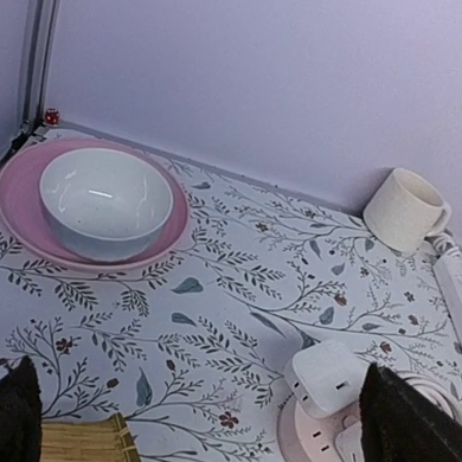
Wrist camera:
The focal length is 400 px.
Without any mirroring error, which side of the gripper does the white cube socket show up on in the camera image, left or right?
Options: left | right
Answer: right
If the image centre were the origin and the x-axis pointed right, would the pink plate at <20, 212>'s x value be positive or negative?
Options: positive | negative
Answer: negative
